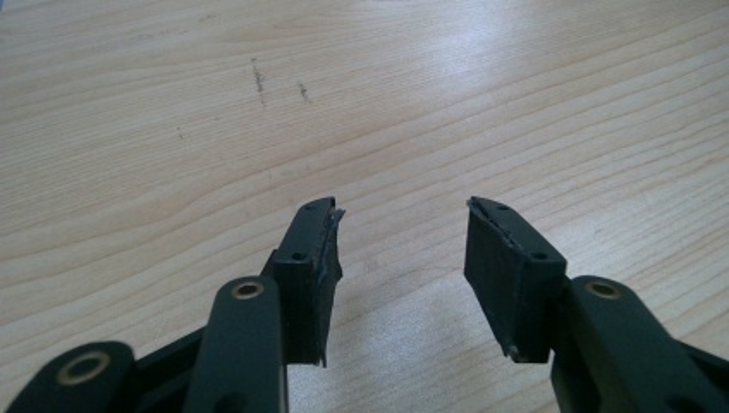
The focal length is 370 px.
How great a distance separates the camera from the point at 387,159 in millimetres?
164

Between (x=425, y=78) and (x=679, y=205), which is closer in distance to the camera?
(x=679, y=205)

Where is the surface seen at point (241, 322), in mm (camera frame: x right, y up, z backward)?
(-21, -19, -62)

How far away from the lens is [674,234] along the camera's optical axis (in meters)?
0.137

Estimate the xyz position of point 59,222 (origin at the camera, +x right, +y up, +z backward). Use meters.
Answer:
(-0.131, -0.007, -0.158)

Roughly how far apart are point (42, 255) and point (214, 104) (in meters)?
0.099

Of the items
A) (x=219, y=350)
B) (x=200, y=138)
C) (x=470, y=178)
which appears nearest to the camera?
(x=219, y=350)

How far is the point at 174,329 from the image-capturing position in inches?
5.13

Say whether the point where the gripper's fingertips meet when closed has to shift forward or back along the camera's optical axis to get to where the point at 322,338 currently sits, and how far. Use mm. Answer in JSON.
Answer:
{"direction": "back", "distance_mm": 32}

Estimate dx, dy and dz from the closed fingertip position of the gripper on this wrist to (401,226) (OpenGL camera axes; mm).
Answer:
(4, -6, -35)

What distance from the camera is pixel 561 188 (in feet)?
0.494

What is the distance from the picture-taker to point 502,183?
6.06 inches

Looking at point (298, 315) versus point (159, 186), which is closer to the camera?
point (298, 315)

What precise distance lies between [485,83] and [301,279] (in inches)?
6.05

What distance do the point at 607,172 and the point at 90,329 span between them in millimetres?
208

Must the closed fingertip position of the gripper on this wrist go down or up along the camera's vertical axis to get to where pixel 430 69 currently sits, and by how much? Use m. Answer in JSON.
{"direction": "up", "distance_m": 0.073}

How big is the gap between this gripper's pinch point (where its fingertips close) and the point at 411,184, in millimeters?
47

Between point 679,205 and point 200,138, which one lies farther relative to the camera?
point 200,138

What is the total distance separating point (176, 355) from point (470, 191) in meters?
0.120

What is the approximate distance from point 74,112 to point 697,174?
0.961 feet

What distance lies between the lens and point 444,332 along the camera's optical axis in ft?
0.406

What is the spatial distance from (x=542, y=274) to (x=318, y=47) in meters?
0.183

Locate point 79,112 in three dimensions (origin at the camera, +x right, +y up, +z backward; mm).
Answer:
(-150, 49, -194)

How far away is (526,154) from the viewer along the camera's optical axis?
16.1cm

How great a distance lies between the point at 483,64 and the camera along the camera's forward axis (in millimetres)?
194

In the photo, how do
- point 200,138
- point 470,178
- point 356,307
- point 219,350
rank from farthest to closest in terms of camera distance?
1. point 200,138
2. point 470,178
3. point 356,307
4. point 219,350

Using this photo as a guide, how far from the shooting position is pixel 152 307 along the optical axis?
135mm
